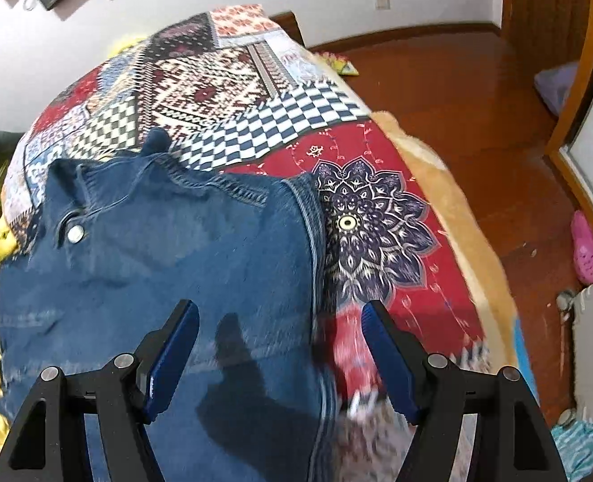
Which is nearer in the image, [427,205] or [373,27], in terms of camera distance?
[427,205]

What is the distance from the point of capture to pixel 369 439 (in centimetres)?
11.3

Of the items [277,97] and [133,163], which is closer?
[133,163]

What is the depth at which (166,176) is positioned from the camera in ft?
0.752

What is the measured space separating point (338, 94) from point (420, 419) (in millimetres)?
297

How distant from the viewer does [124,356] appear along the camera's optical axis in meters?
0.069

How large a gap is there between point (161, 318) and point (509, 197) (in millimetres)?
936

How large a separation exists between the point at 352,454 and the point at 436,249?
0.131 meters

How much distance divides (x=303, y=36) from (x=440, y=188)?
1.338 meters

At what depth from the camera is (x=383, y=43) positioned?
116.0cm

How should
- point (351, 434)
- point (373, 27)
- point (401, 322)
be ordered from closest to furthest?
1. point (351, 434)
2. point (401, 322)
3. point (373, 27)

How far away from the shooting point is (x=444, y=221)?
175 mm

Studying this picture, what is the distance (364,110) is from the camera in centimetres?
24.7

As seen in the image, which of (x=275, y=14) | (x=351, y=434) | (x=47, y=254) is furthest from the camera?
(x=275, y=14)

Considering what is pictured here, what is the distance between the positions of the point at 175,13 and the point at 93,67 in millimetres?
490

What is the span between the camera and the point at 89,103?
15.94 inches

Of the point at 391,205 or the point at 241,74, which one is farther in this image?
the point at 241,74

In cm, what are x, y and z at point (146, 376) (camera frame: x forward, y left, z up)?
(6.3, 4.2, -3.9)

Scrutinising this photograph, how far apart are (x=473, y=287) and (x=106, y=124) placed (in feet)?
1.616

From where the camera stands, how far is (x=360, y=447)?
0.366ft

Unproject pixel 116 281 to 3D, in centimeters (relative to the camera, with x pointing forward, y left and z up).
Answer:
(19.8, 15.3, -3.6)

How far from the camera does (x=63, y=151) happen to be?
40.4cm

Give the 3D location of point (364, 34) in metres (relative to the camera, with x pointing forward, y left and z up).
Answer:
(1.131, -0.383, 1.089)
